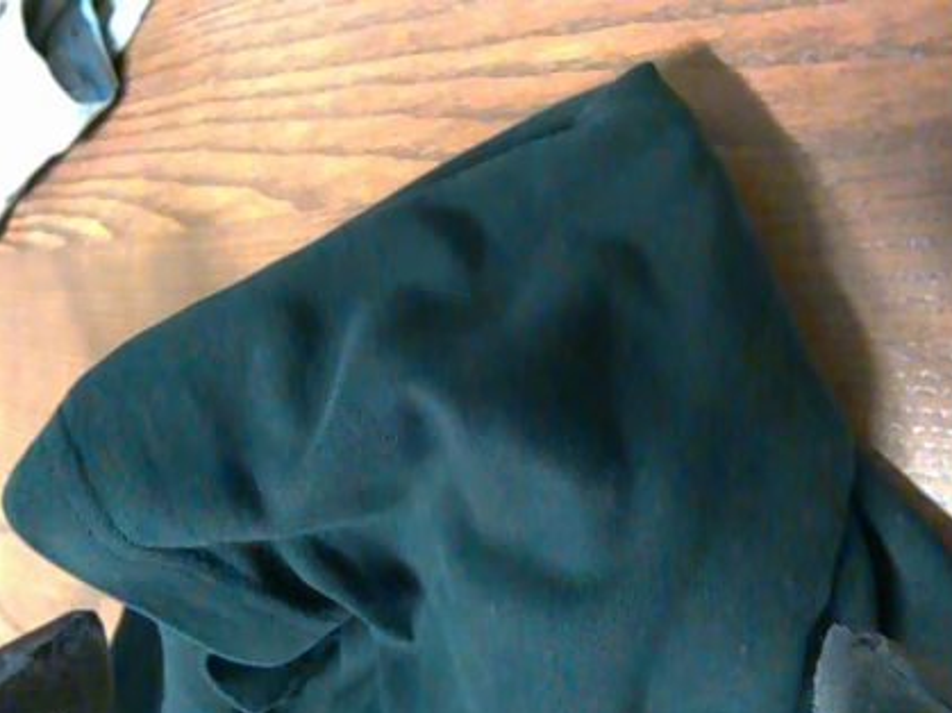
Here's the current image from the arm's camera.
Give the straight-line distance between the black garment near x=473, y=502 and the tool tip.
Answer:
0.060 m.
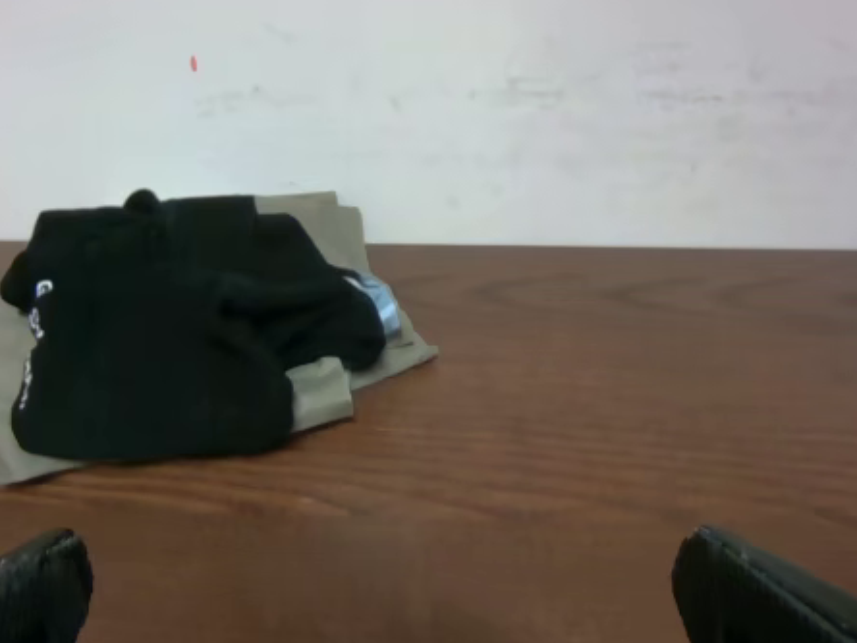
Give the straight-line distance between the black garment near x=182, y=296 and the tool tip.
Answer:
0.293 m.
